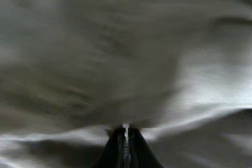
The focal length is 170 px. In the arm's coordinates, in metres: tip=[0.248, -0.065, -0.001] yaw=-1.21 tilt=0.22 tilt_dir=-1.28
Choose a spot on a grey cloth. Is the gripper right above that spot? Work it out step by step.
Grey cloth: at (169, 59)
Going straight down, the gripper lands at: (122, 125)
Error right in the picture ≈ 0.026 m
Error up in the picture ≈ 0.040 m
Picture right, in the arm's axes = (cos(yaw), sin(yaw)) = (cos(-1.21), sin(-1.21)) = (0.353, -0.936)
Picture up, in the arm's axes = (-sin(yaw), cos(yaw)) = (0.936, 0.353)
Move = error right × picture right + error up × picture up = 0.026 × (0.353, -0.936) + 0.040 × (0.936, 0.353) = (0.047, -0.010) m
Goal = tip + move = (0.248, -0.065) + (0.047, -0.010) = (0.295, -0.075) m
Distance to move = √(0.047² + (-0.010)²) = 0.048 m
Lined up (within 0.02 m)? 0.048 ≥ 0.02, so no
